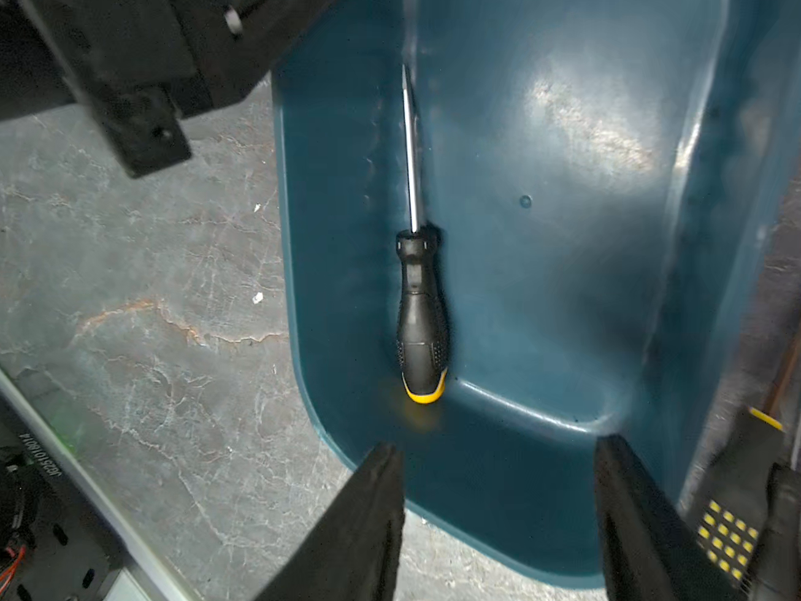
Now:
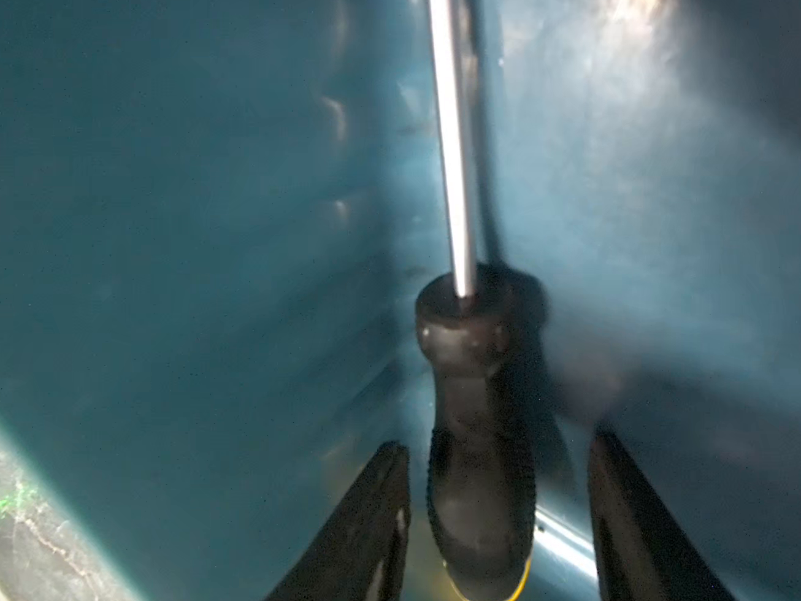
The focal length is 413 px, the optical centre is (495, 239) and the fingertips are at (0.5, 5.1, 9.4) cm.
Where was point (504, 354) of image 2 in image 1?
[428, 252]
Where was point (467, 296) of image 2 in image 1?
[416, 231]
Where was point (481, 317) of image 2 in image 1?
[420, 237]
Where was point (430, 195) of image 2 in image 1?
[404, 198]
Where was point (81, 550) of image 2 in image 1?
[171, 442]
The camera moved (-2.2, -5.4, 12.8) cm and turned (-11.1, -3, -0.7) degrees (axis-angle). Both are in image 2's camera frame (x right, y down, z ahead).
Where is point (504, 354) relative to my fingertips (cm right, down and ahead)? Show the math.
In image 1: (428, 252)
Lens distortion: small
Without the rotation = (428, 252) rotated by (11.1, 3, 0.7) degrees = (450, 171)
Parallax in y = 171 - 354 = -183 px
Pixels from centre = 171 - 239 = -68 px
Depth = (focal length · move down - pixels from centre · move ahead) / parallax = (413 · (-5.4) - (-68) · 12.8) / (-183) = (-2230.2 - (-870.4)) / (-183) = -1359.8 / (-183) = 7.4 cm
Right of the camera ≈ 0.2 cm
Down from the camera ≈ 1.9 cm
From the fingertips = (right, down, depth) - fingertips = (0.2, 1.9, 7.4) - (0.5, 5.1, 9.4) = (-0.3, -3.2, -2.0) cm
Between the fingers? no
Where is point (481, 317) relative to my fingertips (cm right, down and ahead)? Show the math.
In image 1: (420, 237)
Lens distortion: small
Without the rotation = (420, 237) rotated by (11.1, 3, 0.7) degrees = (441, 155)
Parallax in y = 155 - 317 = -162 px
Pixels from centre = 155 - 239 = -84 px
Depth = (focal length · move down - pixels from centre · move ahead) / parallax = (413 · (-5.4) - (-84) · 12.8) / (-162) = (-2230.2 - (-1075.2)) / (-162) = -1155 / (-162) = 7.1 cm
Right of the camera = (x - centre x) · depth / focal length = (481 - 495) · 7.1 / 413 = -0.2 cm
Down from the camera = (y - centre y) · depth / focal length = (317 - 239) · 7.1 / 413 = 1.3 cm
From the fingertips = (right, down, depth) - fingertips = (-0.2, 1.3, 7.1) - (0.5, 5.1, 9.4) = (-0.7, -3.8, -2.3) cm
Between the fingers? no
